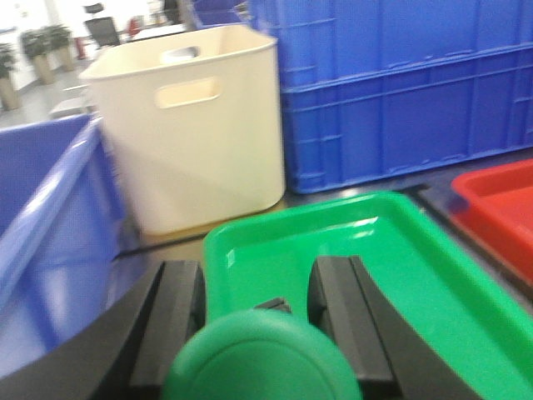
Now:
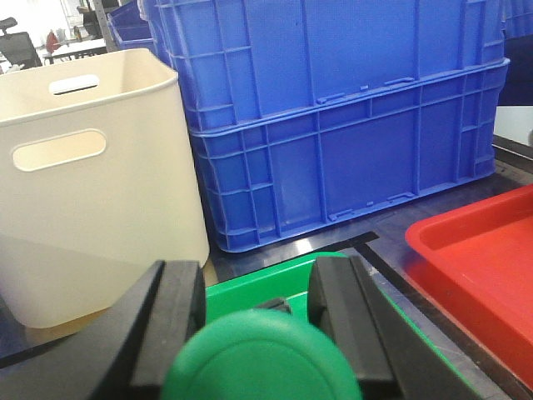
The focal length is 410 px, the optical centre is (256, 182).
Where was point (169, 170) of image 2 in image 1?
[262, 115]
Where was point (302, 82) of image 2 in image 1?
[374, 50]
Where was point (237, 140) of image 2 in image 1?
[315, 96]
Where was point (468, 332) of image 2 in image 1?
[497, 252]
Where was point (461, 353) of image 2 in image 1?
[489, 265]
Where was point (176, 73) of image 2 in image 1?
[275, 38]
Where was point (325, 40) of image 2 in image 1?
[396, 15]
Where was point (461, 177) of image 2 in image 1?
[512, 145]
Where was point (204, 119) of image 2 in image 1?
[291, 78]
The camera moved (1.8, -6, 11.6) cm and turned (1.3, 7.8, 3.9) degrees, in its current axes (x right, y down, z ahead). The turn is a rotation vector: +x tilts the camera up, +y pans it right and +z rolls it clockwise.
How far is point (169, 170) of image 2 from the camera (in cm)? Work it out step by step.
In image 1: (262, 115)
Lens distortion: small
Corrected for the turn = (262, 115) rotated by (-1.3, -7.8, -3.9) degrees = (202, 126)
Parallax in y = 126 - 170 = -44 px
Pixels from centre = 126 - 182 = -56 px
Depth = (focal length × move down - pixels from centre × move ahead) / parallax = (410 × (-6) - (-56) × 11.6) / (-44) = (-2460 - (-649.6)) / (-44) = -1810.4 / (-44) = 41.1 cm
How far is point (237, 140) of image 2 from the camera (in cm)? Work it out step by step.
In image 1: (315, 96)
Lens distortion: small
Corrected for the turn = (315, 96) rotated by (-1.3, -7.8, -3.9) degrees = (253, 105)
Parallax in y = 105 - 140 = -35 px
Pixels from centre = 105 - 182 = -77 px
Depth = (focal length × move down - pixels from centre × move ahead) / parallax = (410 × (-6) - (-77) × 11.6) / (-35) = (-2460 - (-893.2)) / (-35) = -1566.8 / (-35) = 44.8 cm
